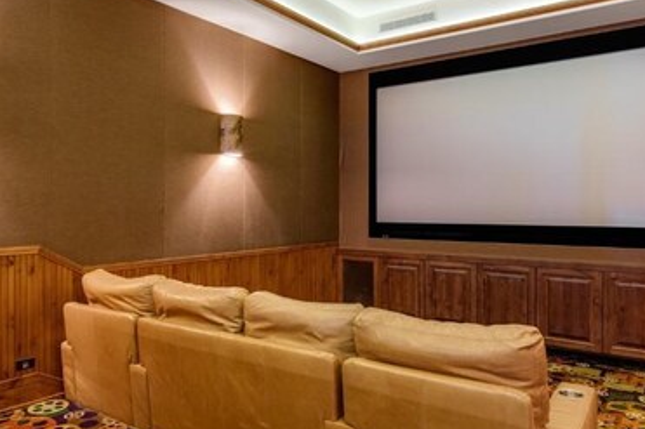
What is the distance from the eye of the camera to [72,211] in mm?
3541

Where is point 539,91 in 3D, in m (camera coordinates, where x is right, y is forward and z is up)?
(2.08, 4.86, 1.19)

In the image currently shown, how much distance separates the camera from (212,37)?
4.58 meters

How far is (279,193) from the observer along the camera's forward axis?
5.37 meters

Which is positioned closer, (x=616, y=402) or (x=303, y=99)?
(x=616, y=402)

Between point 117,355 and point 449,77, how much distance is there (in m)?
4.26

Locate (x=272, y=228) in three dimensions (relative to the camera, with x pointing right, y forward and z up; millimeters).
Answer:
(-526, 5281, -143)

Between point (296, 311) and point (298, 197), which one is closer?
point (296, 311)

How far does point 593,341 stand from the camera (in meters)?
4.43

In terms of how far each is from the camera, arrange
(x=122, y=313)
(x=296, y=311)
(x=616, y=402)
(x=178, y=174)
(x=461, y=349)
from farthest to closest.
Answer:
(x=178, y=174) > (x=616, y=402) > (x=122, y=313) > (x=296, y=311) > (x=461, y=349)

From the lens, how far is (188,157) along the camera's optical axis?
440 centimetres

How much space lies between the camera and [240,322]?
2330 millimetres

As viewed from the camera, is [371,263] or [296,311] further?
[371,263]

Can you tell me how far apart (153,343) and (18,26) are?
224 cm

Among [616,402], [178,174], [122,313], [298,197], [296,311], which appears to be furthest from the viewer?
[298,197]

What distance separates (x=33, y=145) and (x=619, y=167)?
15.3 feet

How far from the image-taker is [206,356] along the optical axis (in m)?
2.32

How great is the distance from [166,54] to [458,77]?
9.80ft

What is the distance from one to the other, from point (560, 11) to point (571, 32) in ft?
1.75

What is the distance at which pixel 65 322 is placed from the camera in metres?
3.21

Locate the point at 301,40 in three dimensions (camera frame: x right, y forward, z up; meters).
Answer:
(-0.21, 5.05, 1.74)

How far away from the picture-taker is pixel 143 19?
13.0 feet

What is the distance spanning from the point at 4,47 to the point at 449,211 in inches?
166
